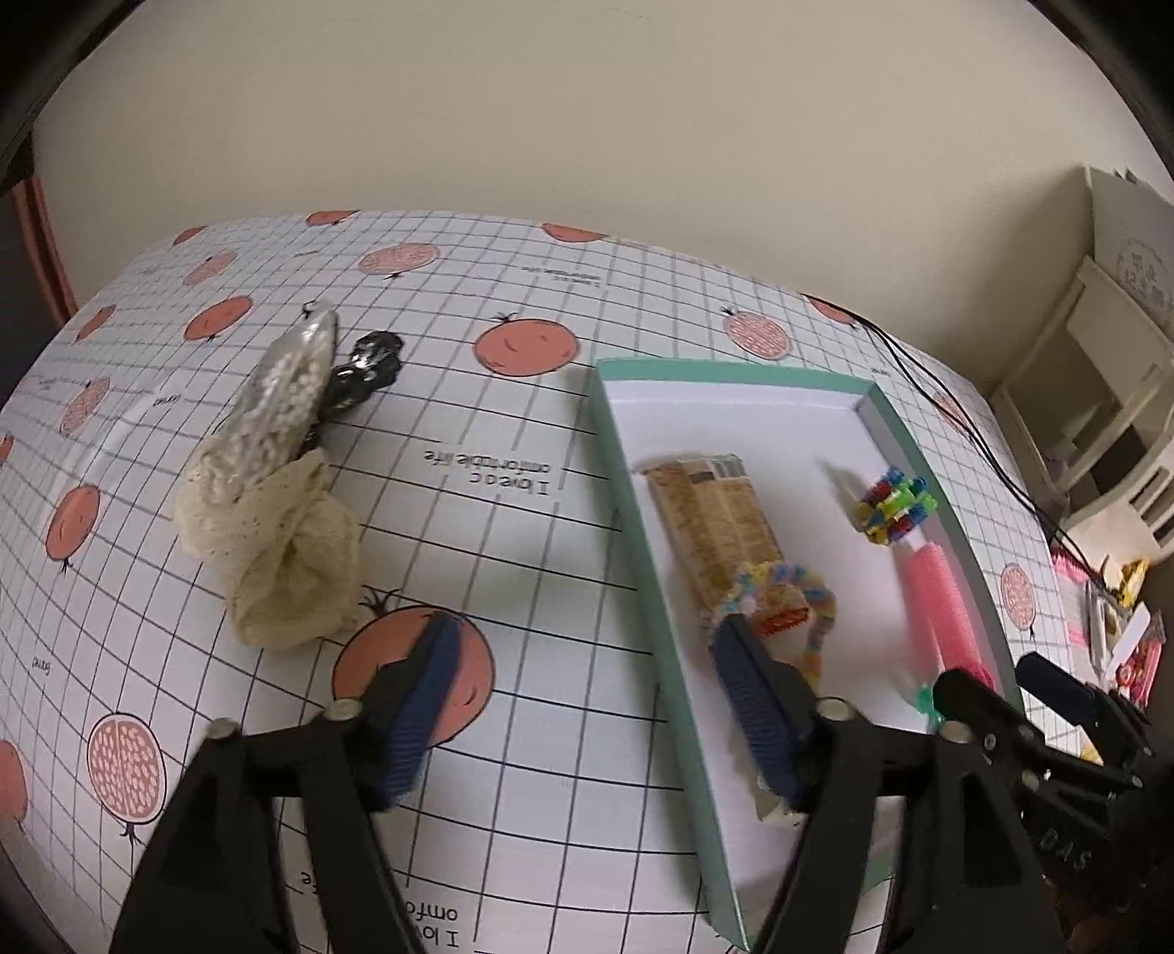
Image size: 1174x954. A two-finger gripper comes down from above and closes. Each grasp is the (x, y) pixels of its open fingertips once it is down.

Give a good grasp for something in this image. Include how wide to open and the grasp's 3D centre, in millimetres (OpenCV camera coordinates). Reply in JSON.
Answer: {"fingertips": [[857, 478], [911, 552]], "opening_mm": 59, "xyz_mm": [186, 6, 236]}

